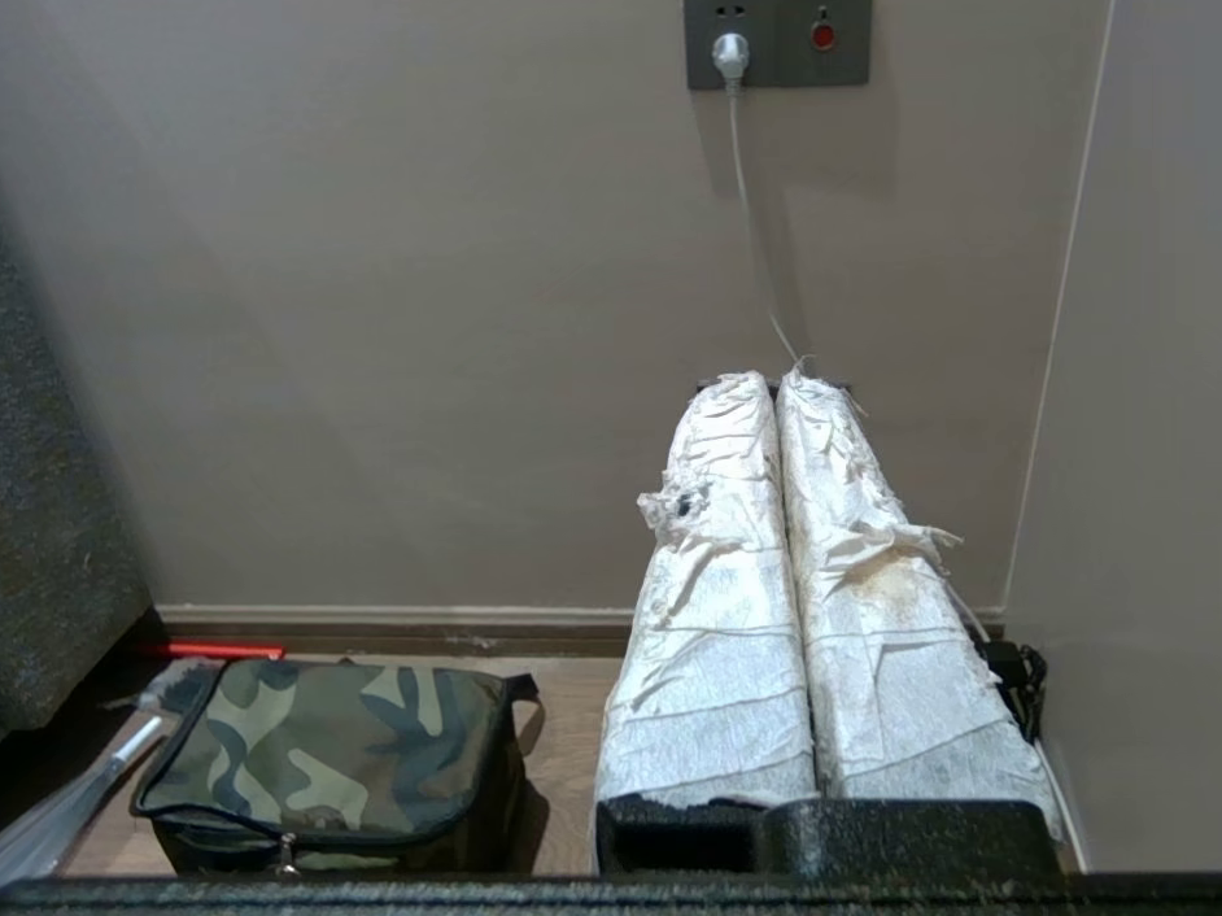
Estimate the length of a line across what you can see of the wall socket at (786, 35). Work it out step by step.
Actual size ≈ 17.5 cm
Edge pixels: (685, 35), (869, 35)
Size in pixels = 869 - 685 = 184 px
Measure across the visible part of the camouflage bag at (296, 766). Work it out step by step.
Actual size ≈ 34.5 cm
Edge pixels: (153, 766), (523, 766)
Size in pixels = 523 - 153 = 370 px
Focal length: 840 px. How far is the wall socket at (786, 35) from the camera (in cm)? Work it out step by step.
Distance = focal length * actual size / size in pixels = 840 * 17.5 / 184 = 79.9 cm
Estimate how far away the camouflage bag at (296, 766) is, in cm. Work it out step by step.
Distance = focal length * actual size / size in pixels = 840 * 34.5 / 370 = 78.3 cm
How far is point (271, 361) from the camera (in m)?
0.965
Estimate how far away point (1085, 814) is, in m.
0.849
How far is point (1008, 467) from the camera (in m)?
1.009
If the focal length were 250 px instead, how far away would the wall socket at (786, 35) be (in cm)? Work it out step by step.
Distance = focal length * actual size / size in pixels = 250 * 17.5 / 184 = 23.8 cm
